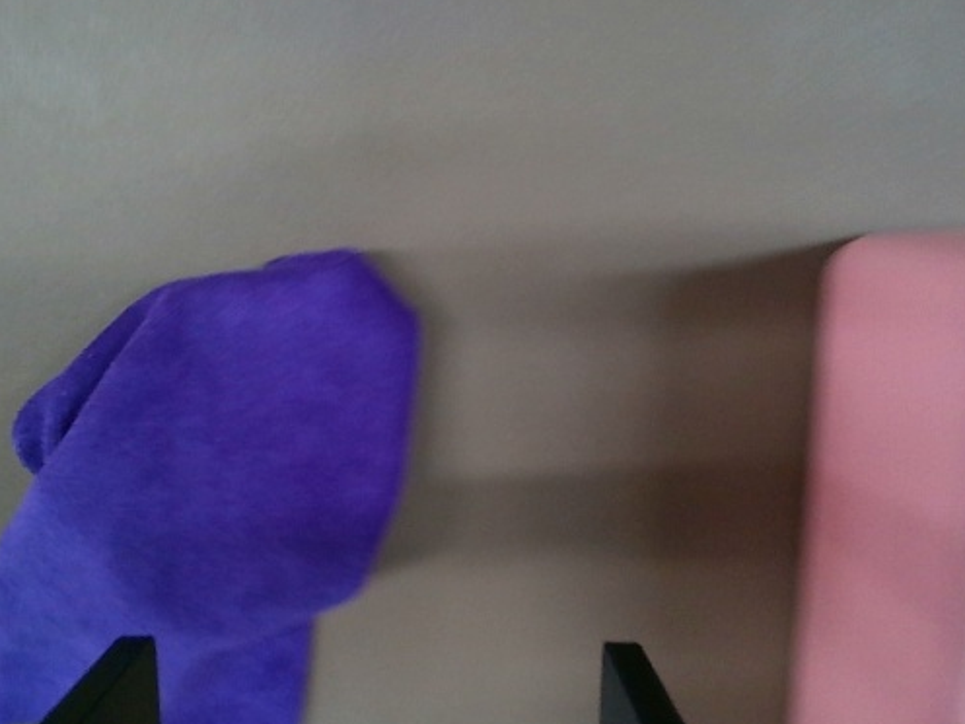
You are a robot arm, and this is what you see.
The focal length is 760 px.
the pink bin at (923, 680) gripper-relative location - 14cm right, 2cm down and 3cm forward
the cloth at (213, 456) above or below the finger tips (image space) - above
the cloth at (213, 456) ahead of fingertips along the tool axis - 7cm
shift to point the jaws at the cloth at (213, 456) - 6cm left and 3cm up
